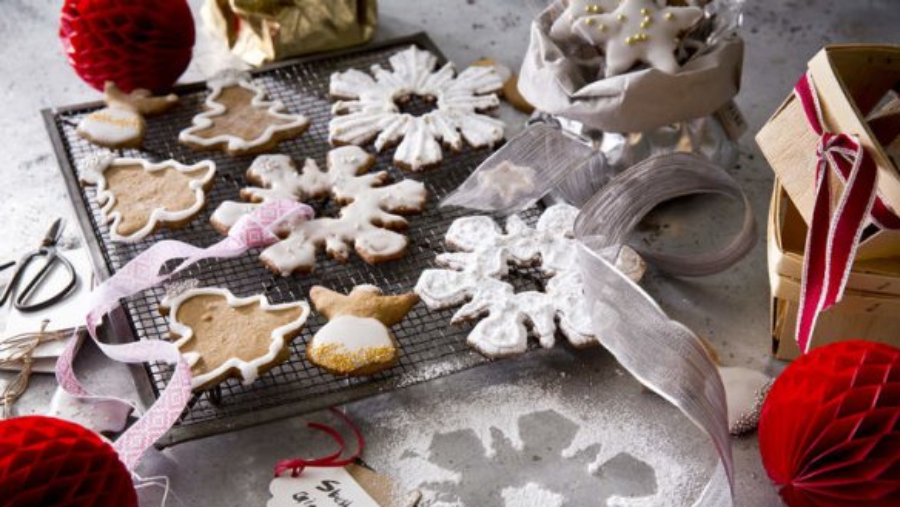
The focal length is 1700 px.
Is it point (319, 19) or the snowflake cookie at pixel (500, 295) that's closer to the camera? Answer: snowflake cookie at pixel (500, 295)
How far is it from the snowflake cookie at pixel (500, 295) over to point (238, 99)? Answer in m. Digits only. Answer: 0.221
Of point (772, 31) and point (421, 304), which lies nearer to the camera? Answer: point (421, 304)
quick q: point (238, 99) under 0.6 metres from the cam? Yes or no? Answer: no
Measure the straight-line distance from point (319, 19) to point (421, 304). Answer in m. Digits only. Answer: 0.239
